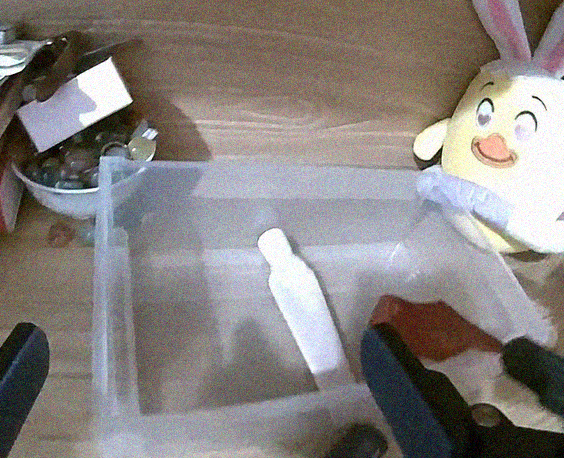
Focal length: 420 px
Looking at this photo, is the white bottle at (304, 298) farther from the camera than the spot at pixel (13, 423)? yep
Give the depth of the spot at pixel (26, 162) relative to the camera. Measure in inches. 9.6
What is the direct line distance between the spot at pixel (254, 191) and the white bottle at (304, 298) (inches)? 3.1
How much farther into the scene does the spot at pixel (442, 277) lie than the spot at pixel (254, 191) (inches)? 1.7
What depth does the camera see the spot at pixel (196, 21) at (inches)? 11.5
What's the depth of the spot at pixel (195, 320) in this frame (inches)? 10.2
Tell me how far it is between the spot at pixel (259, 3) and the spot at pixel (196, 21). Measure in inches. 2.0
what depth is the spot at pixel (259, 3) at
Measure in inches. 11.7
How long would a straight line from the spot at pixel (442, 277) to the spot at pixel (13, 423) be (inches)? 12.3
